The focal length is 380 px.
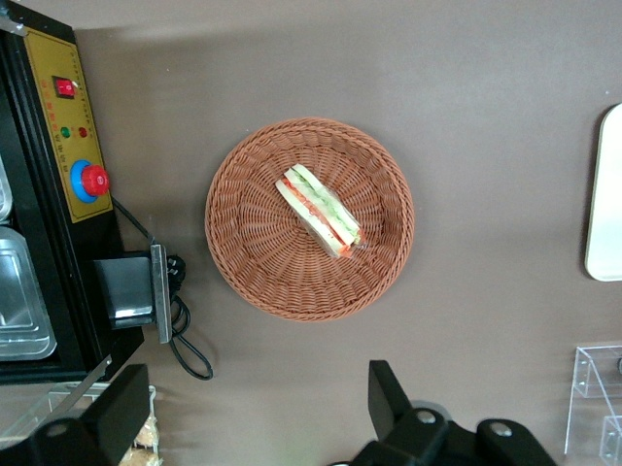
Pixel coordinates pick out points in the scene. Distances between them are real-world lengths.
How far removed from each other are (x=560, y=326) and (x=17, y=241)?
31.68 inches

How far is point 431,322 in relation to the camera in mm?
625

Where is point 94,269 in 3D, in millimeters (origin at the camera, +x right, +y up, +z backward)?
(-306, -44, -523)

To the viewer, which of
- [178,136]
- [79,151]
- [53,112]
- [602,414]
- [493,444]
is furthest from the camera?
[602,414]

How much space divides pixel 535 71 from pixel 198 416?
30.81 inches

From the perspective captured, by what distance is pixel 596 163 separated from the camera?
549 mm

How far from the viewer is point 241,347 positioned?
650mm

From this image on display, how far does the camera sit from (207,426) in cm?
69.6

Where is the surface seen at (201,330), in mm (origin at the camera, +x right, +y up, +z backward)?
(-192, -159, -644)

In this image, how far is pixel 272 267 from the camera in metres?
0.591

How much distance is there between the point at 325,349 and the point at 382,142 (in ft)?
1.164

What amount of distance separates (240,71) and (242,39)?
42mm

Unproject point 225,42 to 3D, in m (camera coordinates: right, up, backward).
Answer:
(-0.123, 0.274, -0.524)

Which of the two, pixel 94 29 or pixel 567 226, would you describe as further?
pixel 567 226

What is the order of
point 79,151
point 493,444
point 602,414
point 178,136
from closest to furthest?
point 493,444 → point 79,151 → point 178,136 → point 602,414

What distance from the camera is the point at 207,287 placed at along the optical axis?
622mm

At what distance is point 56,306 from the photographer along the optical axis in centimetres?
47.5

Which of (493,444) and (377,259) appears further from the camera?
(377,259)

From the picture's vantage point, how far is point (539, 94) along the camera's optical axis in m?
0.527

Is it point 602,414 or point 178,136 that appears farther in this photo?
point 602,414

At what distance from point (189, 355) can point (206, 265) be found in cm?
17.3

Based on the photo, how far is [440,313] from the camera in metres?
0.620

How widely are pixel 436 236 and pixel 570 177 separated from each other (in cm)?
21.0
